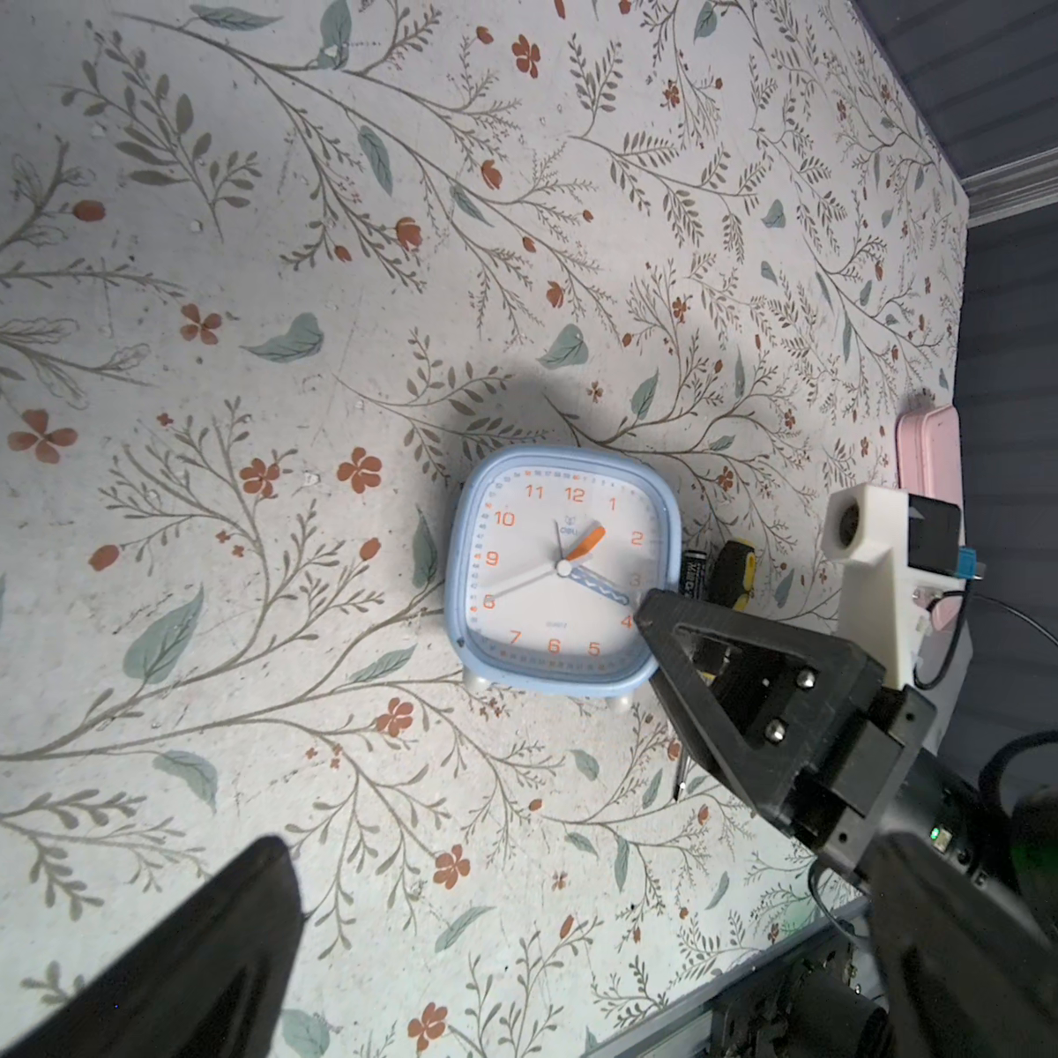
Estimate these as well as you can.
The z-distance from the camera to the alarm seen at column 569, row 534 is 22.8 centimetres.
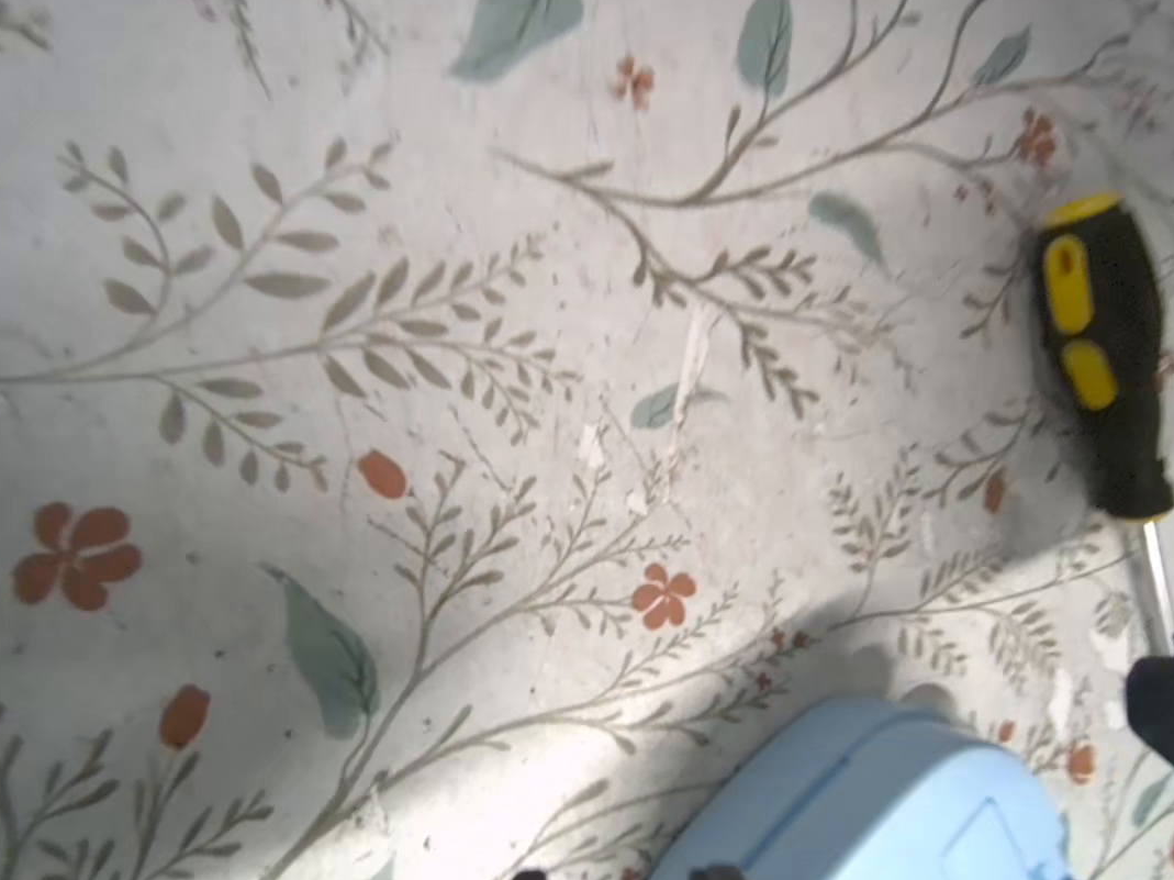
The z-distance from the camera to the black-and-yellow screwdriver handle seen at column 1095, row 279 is 18.2 centimetres.
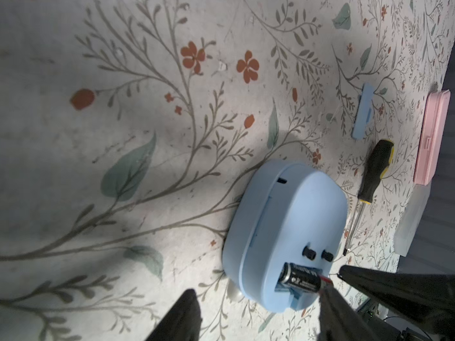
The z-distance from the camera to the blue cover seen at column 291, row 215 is 12.0 centimetres.
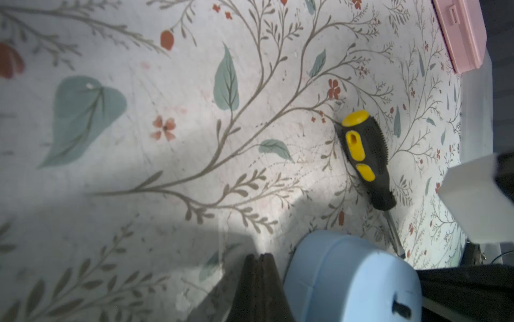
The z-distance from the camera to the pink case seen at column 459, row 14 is 25.2 centimetres.
